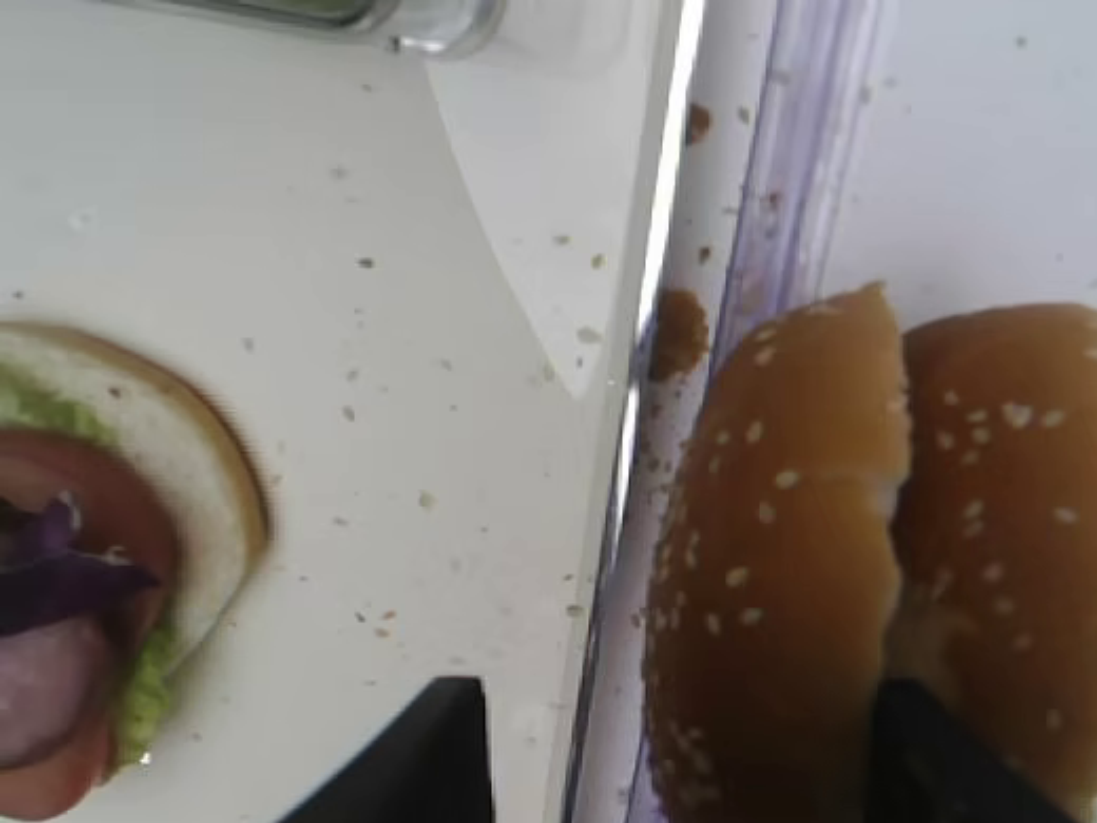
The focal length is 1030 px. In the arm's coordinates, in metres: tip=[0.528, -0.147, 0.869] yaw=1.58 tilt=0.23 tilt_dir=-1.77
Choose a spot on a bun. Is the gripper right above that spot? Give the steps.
Bun: pixel (775, 579)
Spot straight below the gripper: (689, 730)
Offset right in the picture: about 0.010 m
Offset up in the picture: about 0.020 m
Picture right, in the arm's axes = (cos(yaw), sin(yaw)) = (cos(1.58), sin(1.58)) = (-0.009, 1.000)
Picture up, in the arm's axes = (-sin(yaw), cos(yaw)) = (-1.000, -0.009)
Move = offset right * picture right + offset up * picture up = 0.010 * (-0.009, 1.000) + 0.020 * (-1.000, -0.009) = (-0.020, 0.010) m
Goal = tip + move = (0.528, -0.147) + (-0.020, 0.010) = (0.508, -0.137) m
Length of the move = sqrt((-0.020)^2 + 0.010^2) = 0.022 m
Lined up (within 0.02 m)? 0.022 >= 0.02, so no
